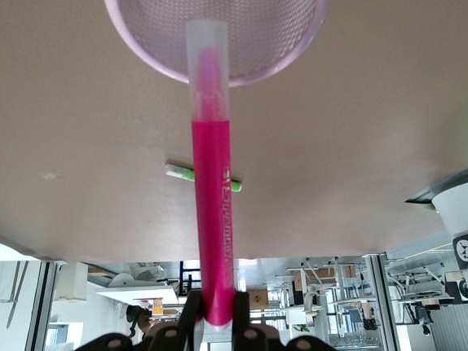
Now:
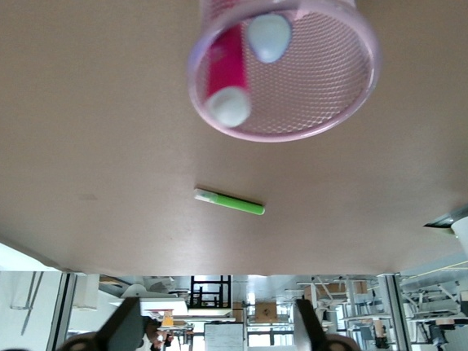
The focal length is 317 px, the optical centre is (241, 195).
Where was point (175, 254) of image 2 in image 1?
[156, 238]
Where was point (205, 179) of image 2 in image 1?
[175, 153]
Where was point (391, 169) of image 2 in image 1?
[368, 139]
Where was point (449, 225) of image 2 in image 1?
[430, 200]
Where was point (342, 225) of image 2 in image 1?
[323, 202]
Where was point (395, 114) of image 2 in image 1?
[368, 74]
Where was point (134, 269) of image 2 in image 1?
[116, 256]
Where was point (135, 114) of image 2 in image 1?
[89, 76]
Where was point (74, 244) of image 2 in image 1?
[49, 230]
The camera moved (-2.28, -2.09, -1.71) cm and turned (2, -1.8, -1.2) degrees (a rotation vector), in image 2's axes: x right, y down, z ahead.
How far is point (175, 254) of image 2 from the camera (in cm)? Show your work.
Same point in image 1: (156, 238)
Lens distortion: small
Corrected for the turn = (156, 238) rotated by (-2, 1.8, 1.2) degrees = (165, 247)
Shift in x = 165 - 175 = -10 px
Pixels from centre = 165 - 241 = -76 px
Depth = (focal length * move right - pixels from centre * move ahead) / shift = (317 * (-2.28) - (-76) * (-1.71)) / (-10) = (-722.76 - 129.96) / (-10) = -852.72 / (-10) = 85.3 cm
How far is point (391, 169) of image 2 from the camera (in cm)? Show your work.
Same point in image 1: (368, 139)
Lens distortion: small
Corrected for the turn = (368, 139) rotated by (-2, 1.8, 1.2) degrees = (380, 152)
Shift in y = 152 - 169 = -17 px
Pixels from centre = 152 - 195 = -43 px
Depth = (focal length * move down - pixels from centre * move ahead) / shift = (317 * (-2.09) - (-43) * (-1.71)) / (-17) = (-662.53 - 73.53) / (-17) = -736.06 / (-17) = 43.3 cm
